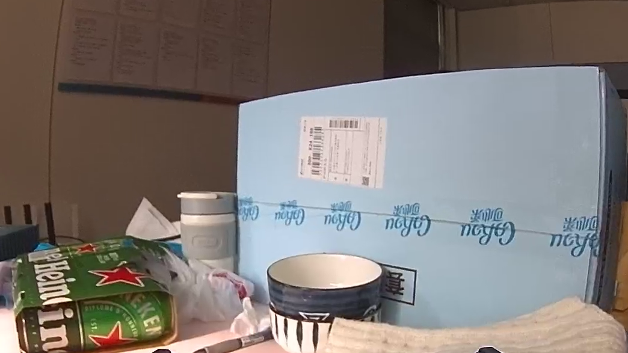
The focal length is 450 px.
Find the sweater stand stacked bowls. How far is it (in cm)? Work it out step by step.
Pixel: (322, 305)
Edges: (269, 303), (380, 303)
Size in the image = 380 − 269 = 111 px
Physical size ≈ 10.2 cm
Distance from the camera = focal length × physical size ÷ size in the image = 450 × 10.2 ÷ 111 = 41.4 cm
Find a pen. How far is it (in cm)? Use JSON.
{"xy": [232, 346], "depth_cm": 43.0}
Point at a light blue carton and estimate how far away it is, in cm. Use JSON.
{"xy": [446, 189], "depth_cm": 39.7}
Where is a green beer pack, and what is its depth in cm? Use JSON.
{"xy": [97, 305], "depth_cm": 38.3}
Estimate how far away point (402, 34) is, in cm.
328.1
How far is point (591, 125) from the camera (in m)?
0.29
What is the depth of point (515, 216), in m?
0.35
